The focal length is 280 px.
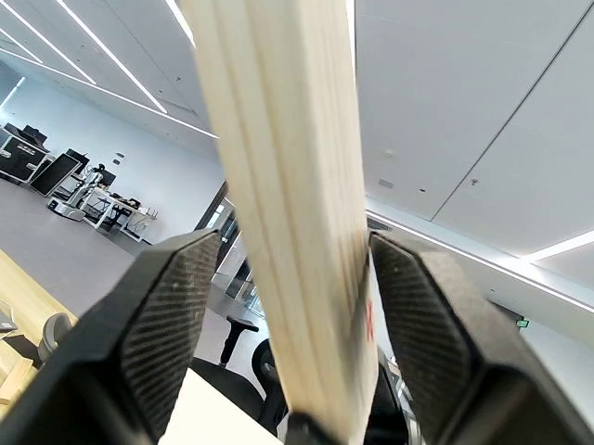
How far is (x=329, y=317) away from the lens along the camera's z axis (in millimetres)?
76

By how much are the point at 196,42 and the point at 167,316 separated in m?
0.063

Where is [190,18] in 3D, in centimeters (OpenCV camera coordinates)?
(-2.3, -4.6, 6.1)

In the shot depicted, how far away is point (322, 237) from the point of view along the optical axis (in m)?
0.070

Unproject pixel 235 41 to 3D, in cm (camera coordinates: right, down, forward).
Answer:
(-1.3, -4.0, 6.0)

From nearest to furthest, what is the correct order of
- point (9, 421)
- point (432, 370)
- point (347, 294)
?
point (9, 421), point (432, 370), point (347, 294)

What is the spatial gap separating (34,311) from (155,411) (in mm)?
944

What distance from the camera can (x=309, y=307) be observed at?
0.254ft

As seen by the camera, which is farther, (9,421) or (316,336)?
(316,336)

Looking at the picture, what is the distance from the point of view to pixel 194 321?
7.8cm

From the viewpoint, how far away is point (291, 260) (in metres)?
0.075

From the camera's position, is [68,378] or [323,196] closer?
[68,378]

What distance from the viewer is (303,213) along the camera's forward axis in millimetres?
70

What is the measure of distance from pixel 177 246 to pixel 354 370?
6.3cm

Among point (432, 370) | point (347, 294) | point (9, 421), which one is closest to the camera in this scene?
point (9, 421)

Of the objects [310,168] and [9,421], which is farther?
[310,168]

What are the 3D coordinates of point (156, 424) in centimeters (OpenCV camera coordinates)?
(-3.1, 4.3, 6.2)

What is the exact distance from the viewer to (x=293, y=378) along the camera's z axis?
0.285ft

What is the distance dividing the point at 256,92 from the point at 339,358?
7.1 centimetres

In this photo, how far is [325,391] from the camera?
84mm

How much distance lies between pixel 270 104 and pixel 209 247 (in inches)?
1.82

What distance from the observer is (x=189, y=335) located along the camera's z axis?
75mm
